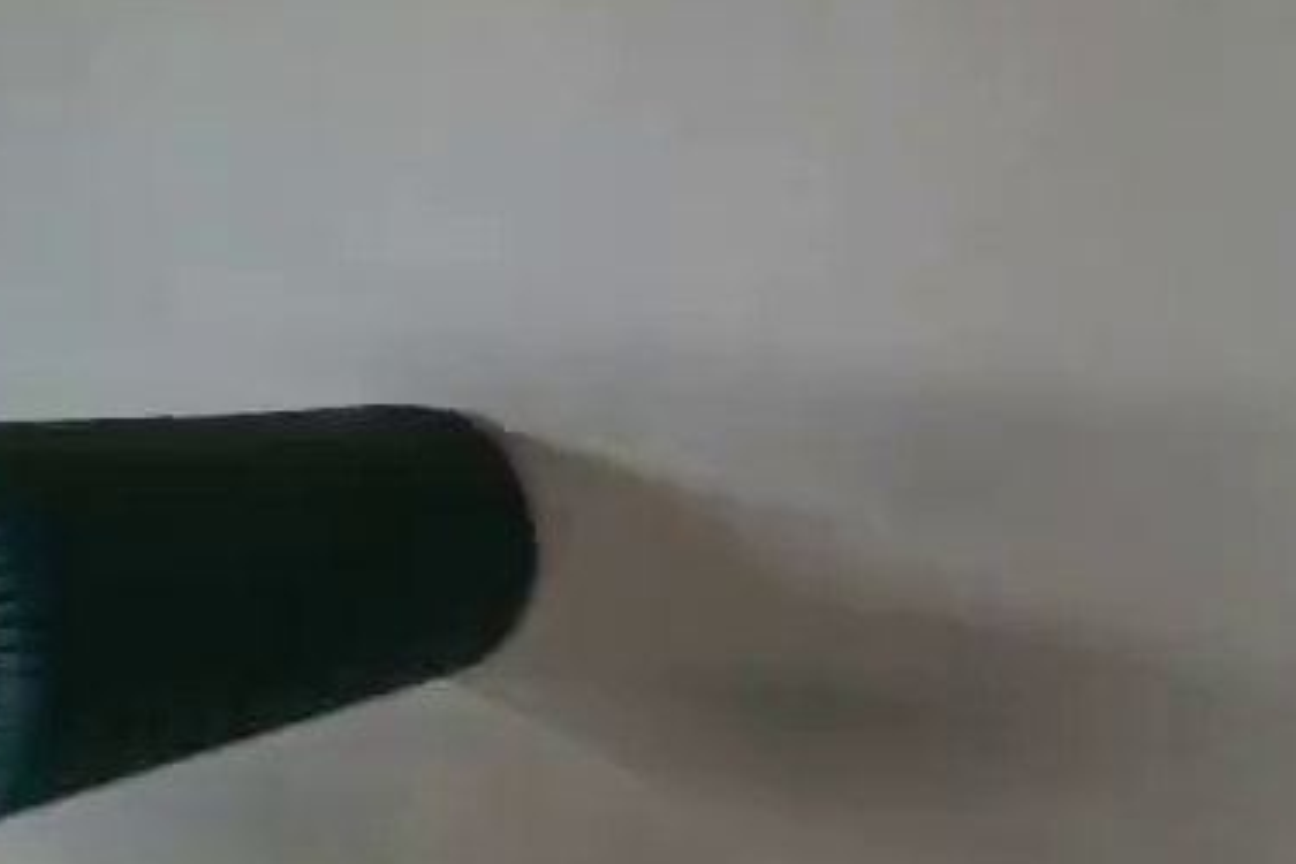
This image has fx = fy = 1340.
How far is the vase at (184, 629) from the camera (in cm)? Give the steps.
Physical size ~ 9.1 cm
Edge pixels: (143, 420), (209, 752)
Size in the image = sqrt((209 - 143)**2 + (752 - 420)**2) = 338 px
Depth = focal length * physical size / size in the image = 1340 * 9.1 / 338 = 36.1 cm
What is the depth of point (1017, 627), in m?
0.398
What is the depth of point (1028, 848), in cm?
40.3
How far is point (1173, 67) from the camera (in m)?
0.363
